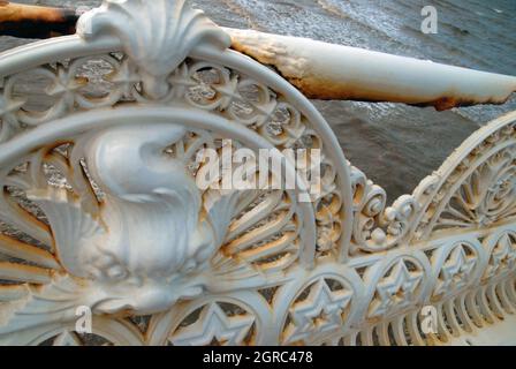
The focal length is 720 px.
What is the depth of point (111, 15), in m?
0.653
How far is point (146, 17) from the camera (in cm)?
66.0
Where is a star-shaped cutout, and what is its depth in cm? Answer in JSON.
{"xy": [214, 329], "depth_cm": 84.1}
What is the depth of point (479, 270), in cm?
108.1
